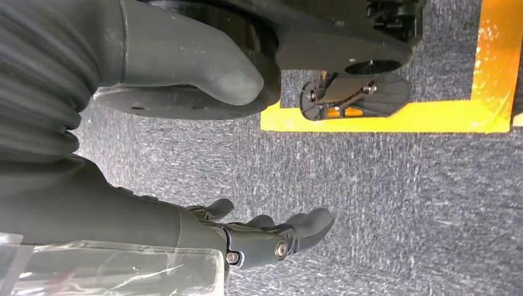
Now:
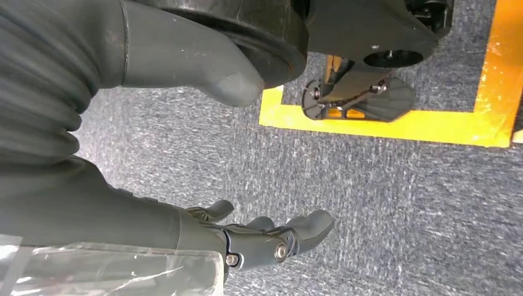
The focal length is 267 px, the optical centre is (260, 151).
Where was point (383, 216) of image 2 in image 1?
[390, 209]
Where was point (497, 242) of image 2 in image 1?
[507, 227]
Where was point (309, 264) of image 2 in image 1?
[323, 262]
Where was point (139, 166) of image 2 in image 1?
[149, 180]
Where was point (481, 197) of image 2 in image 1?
[487, 183]
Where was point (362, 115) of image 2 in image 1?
[360, 112]
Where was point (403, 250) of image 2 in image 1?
[414, 242]
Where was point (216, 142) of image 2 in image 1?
[220, 151]
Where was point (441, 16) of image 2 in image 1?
[412, 25]
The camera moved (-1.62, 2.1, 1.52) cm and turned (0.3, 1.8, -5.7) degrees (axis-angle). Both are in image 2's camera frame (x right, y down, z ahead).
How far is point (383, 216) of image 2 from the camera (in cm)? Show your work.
Match in image 1: (390, 209)
Lens distortion: small
Corrected for the turn = (390, 209) rotated by (-0.3, -1.8, 5.7) degrees = (374, 222)
Disparity in x = 374 - 383 = -9 px, too small to triangulate
Depth ~ 70.8 cm
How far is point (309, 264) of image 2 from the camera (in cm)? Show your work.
Match in image 1: (323, 262)
Lens distortion: small
Corrected for the turn = (323, 262) rotated by (-0.3, -1.8, 5.7) degrees = (303, 268)
Disparity in x = 303 - 309 = -6 px, too small to triangulate
Depth ~ 81.7 cm
